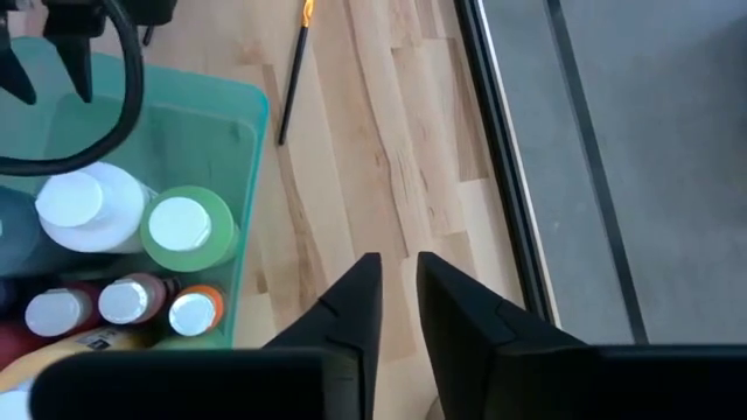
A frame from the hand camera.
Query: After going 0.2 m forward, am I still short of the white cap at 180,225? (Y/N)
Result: N.
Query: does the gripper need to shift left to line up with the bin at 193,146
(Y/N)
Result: Y.
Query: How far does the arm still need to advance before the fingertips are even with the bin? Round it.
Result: 0.25 m.
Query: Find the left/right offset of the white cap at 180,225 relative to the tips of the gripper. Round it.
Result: Left by 0.11 m.
